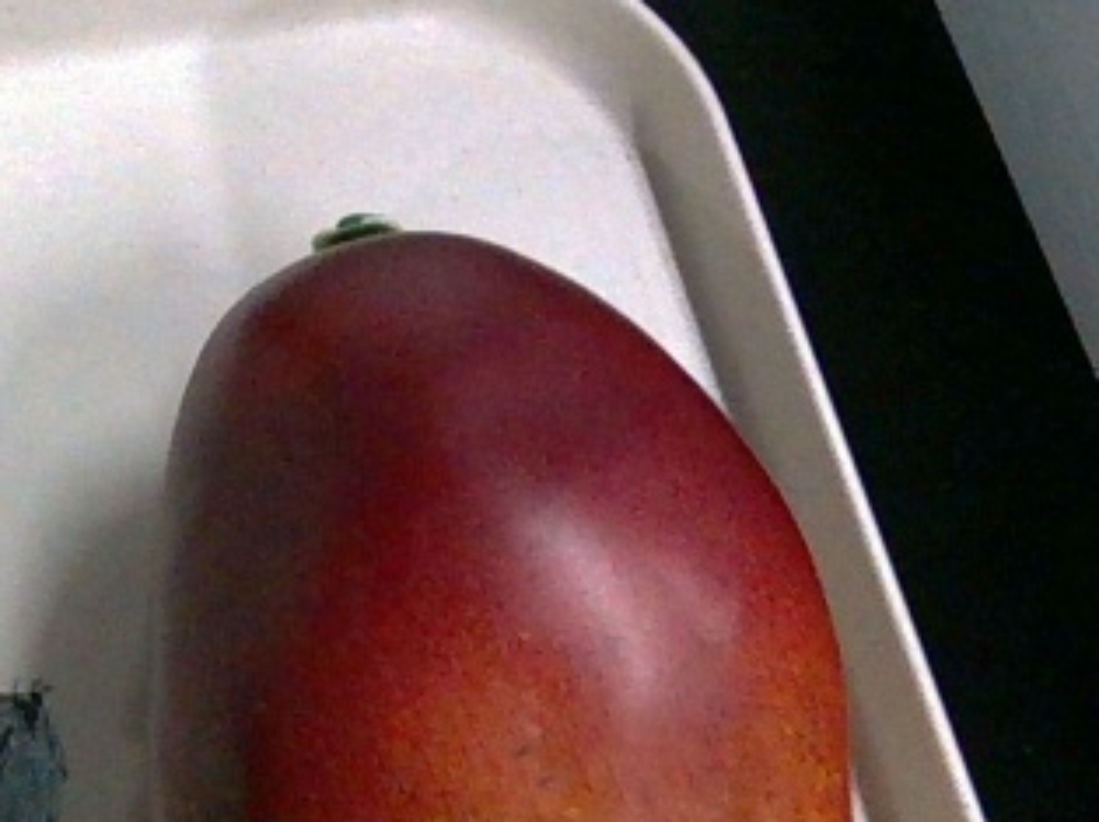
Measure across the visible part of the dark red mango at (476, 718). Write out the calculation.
Physical size ≈ 5.6 cm
Endpoints: (161, 728), (847, 707)
Size in the image = √((847 - 161)² + (728 - 707)²) = 686 px
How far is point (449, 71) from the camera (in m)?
0.19
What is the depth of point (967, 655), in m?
0.17
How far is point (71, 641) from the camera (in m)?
0.16
